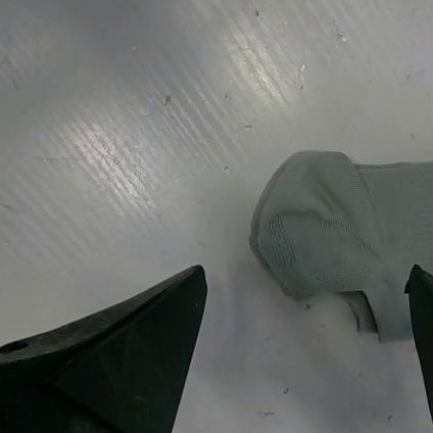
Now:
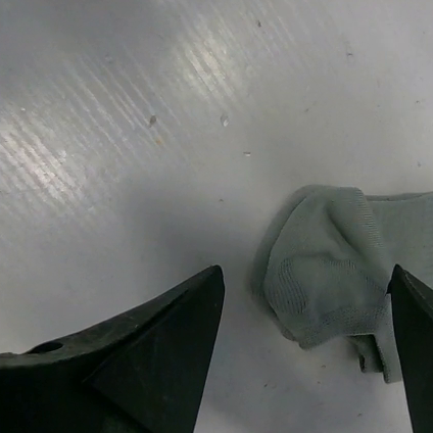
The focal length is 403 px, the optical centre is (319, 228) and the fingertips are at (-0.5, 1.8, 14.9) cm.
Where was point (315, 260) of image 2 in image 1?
[304, 219]
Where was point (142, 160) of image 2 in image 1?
[159, 132]
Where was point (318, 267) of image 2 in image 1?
[307, 225]
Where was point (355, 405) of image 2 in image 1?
[354, 364]
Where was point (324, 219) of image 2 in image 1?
[312, 181]
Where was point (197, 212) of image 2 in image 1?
[206, 177]
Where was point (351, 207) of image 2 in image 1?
[338, 171]
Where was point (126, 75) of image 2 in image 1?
[147, 62]
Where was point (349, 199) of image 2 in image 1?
[336, 163]
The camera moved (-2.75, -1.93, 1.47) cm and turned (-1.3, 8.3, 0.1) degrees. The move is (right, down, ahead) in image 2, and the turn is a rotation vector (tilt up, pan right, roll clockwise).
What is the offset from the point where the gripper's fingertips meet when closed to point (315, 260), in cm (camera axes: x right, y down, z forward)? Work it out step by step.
In image 1: (304, 219)
Lens distortion: small
Without the rotation = (304, 219) rotated by (1.3, -8.3, -0.1) degrees = (245, 210)
Parallax in x = 245 − 315 = -70 px
Pixels from centre = 245 − 319 = -74 px
Depth = (focal length × move right − pixels from centre × move ahead) ÷ parallax = (403 × (-2.75) − (-74) × 1.47) ÷ (-70) = (-1108.25 − (-108.78)) ÷ (-70) = -999.47 ÷ (-70) = 14.3 cm
Right of the camera = (x − centre x) × depth ÷ focal length = (315 − 319) × 14.3 ÷ 403 = -0.1 cm
Down from the camera = (y − centre y) × depth ÷ focal length = (260 − 228) × 14.3 ÷ 403 = 1.1 cm
Offset = (right, down, depth) − fingertips = (-0.1, 1.1, 14.3) − (-0.5, 1.8, 14.9) = (0.4, -0.7, -0.6) cm
Between the fingers? yes
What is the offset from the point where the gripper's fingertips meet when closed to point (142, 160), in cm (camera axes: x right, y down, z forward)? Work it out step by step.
In image 1: (159, 132)
Lens distortion: small
Without the rotation = (159, 132) rotated by (1.3, -8.3, -0.1) degrees = (85, 115)
Parallax in x = 85 − 142 = -57 px
Pixels from centre = 85 − 319 = -234 px
Depth = (focal length × move right − pixels from centre × move ahead) ÷ parallax = (403 × (-2.75) − (-234) × 1.47) ÷ (-57) = (-1108.25 − (-343.98)) ÷ (-57) = -764.27 ÷ (-57) = 13.4 cm
Right of the camera = (x − centre x) × depth ÷ focal length = (142 − 319) × 13.4 ÷ 403 = -5.9 cm
Down from the camera = (y − centre y) × depth ÷ focal length = (160 − 228) × 13.4 ÷ 403 = -2.3 cm
Offset = (right, down, depth) − fingertips = (-5.9, -2.3, 13.4) − (-0.5, 1.8, 14.9) = (-5.4, -4.1, -1.5) cm
Between the fingers? no
